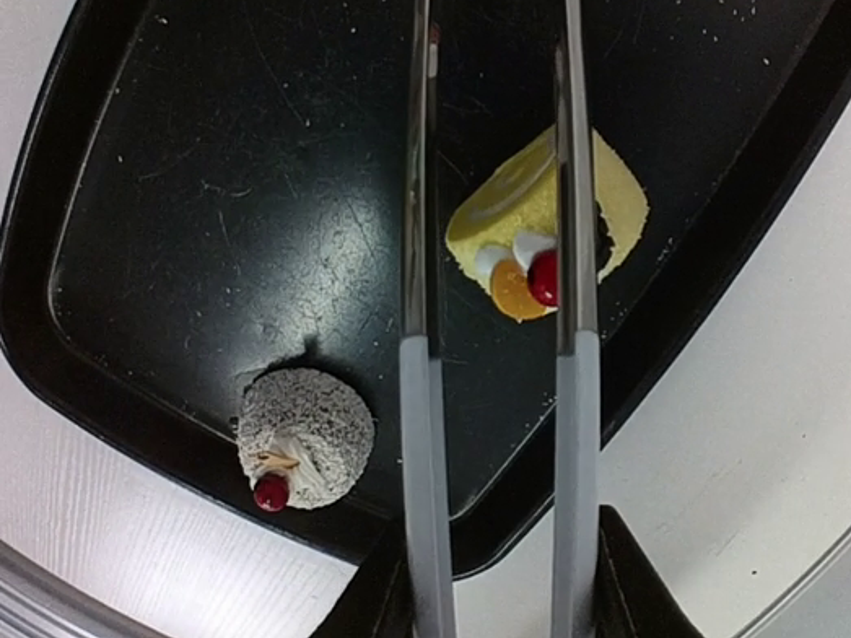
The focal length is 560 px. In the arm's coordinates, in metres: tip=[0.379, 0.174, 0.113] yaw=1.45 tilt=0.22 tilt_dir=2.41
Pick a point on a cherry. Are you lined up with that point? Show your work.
Cherry: at (541, 274)
Spot straight below the gripper: (464, 307)
Gap right in the picture ~ 0.018 m
Gap up in the picture ~ 0.029 m
Picture right, in the arm's axes = (cos(yaw), sin(yaw)) = (cos(1.45), sin(1.45)) = (0.121, 0.993)
Picture up, in the arm's axes = (-sin(yaw), cos(yaw)) = (-0.993, 0.121)
Move = gap right * picture right + gap up * picture up = 0.018 * (0.121, 0.993) + 0.029 * (-0.993, 0.121) = (-0.027, 0.021) m
Goal = tip + move = (0.379, 0.174) + (-0.027, 0.021) = (0.352, 0.195) m
Length of the move = sqrt((-0.027)**2 + 0.021**2) = 0.034 m
Lined up (within 0.02 m)? 0.034 >= 0.02, so no
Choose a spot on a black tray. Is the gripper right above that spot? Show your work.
Black tray: at (200, 236)
Spot straight below the gripper: (464, 307)
Gap right in the picture ~ -0.097 m
Gap up in the picture ~ 0.032 m
Picture right, in the arm's axes = (cos(yaw), sin(yaw)) = (cos(1.45), sin(1.45)) = (0.121, 0.993)
Picture up, in the arm's axes = (-sin(yaw), cos(yaw)) = (-0.993, 0.121)
Move = gap right * picture right + gap up * picture up = -0.097 * (0.121, 0.993) + 0.032 * (-0.993, 0.121) = (-0.044, -0.092) m
Goal = tip + move = (0.379, 0.174) + (-0.044, -0.092) = (0.335, 0.082) m
Length of the move = sqrt((-0.044)**2 + (-0.092)**2) = 0.102 m
Lined up (within 0.02 m)? 0.102 >= 0.02, so no
